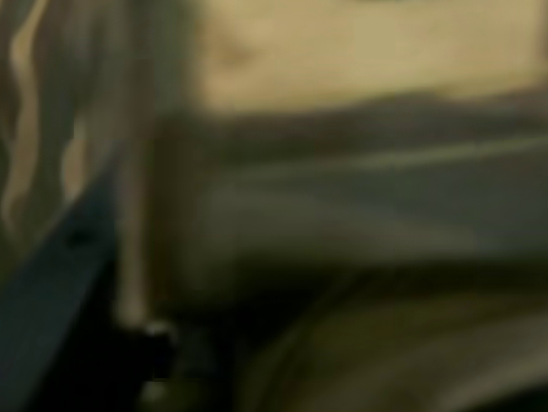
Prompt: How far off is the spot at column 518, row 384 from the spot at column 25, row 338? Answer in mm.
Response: 47 millimetres

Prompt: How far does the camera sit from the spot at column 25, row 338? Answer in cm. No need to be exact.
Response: 7 centimetres

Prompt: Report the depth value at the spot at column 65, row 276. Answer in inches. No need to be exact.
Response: 3 inches

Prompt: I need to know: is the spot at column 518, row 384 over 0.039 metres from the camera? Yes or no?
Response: yes

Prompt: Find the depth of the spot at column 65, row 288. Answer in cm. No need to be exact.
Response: 7 centimetres

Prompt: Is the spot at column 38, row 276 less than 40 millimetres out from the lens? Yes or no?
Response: no

